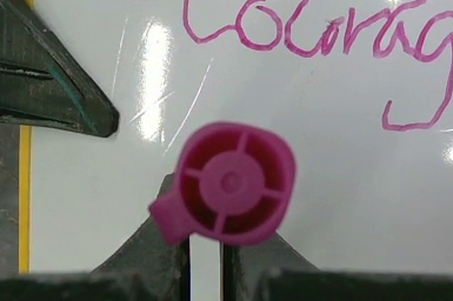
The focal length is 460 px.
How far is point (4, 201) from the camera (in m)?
0.344
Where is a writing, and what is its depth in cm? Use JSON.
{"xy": [348, 26], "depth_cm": 17.6}
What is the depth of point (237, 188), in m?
0.067
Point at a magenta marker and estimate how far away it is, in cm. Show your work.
Pixel: (231, 192)
Edges: (221, 241), (223, 122)
Size in the image = √((223 - 221)² + (241 - 122)²) = 119 px
Physical size ≈ 1.7 cm
Depth = focal length × physical size / size in the image = 460 × 1.7 / 119 = 6.6 cm
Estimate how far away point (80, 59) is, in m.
0.209
